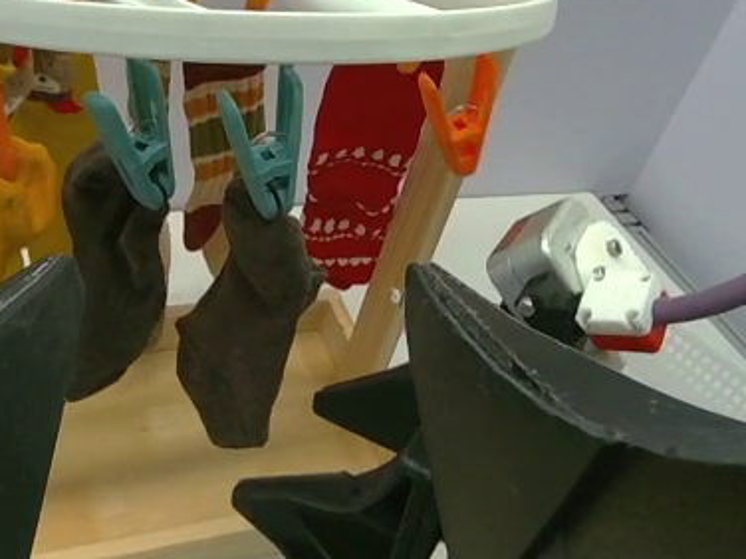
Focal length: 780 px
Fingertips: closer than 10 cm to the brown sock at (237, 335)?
Nope.
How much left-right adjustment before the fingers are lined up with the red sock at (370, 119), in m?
Maybe 0.074 m right.
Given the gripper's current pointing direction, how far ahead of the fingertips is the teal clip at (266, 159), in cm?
11.6 cm.
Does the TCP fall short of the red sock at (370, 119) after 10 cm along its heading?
Yep.
